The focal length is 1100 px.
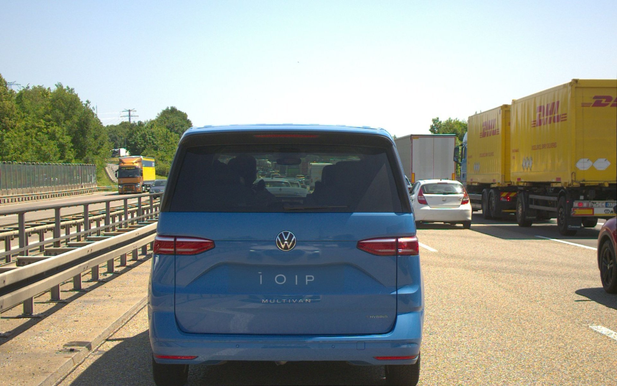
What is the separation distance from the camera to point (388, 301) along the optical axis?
708 centimetres

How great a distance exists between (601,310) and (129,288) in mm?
5986

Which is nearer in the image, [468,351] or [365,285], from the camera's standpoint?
[365,285]

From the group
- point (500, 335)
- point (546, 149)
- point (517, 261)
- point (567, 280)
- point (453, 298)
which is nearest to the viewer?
point (500, 335)

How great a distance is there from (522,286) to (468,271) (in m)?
2.54

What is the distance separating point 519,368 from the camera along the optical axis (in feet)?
29.0

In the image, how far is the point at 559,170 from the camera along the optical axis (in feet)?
100.0

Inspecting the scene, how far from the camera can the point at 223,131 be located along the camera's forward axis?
7.51 meters

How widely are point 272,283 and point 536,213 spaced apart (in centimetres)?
2785

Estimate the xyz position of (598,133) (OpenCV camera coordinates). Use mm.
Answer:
(7493, -1409, 28231)

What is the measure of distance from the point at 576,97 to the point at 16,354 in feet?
73.2

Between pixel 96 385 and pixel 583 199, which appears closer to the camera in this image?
pixel 96 385

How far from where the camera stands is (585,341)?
10.4 metres

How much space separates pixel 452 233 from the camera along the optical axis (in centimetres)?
3019

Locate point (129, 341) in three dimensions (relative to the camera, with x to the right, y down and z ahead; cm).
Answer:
(-163, 140, 1018)

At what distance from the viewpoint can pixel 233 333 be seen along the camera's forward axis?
7.06 metres

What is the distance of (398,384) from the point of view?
23.4ft

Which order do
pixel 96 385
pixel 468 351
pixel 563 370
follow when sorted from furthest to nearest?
1. pixel 468 351
2. pixel 563 370
3. pixel 96 385

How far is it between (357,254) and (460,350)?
10.5ft

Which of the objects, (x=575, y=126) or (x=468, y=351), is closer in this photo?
(x=468, y=351)

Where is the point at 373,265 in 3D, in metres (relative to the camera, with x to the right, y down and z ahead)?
(0.43, 0.49, 7.09)

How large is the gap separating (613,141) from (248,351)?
75.1ft

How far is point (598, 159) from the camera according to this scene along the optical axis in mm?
28241
